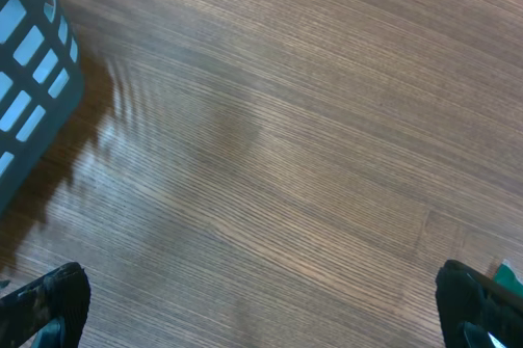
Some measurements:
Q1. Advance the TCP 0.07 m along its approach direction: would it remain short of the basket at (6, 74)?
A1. yes

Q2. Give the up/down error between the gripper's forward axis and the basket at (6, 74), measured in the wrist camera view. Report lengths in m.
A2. up: 0.034 m

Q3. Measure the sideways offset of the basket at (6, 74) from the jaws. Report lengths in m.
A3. left: 0.143 m

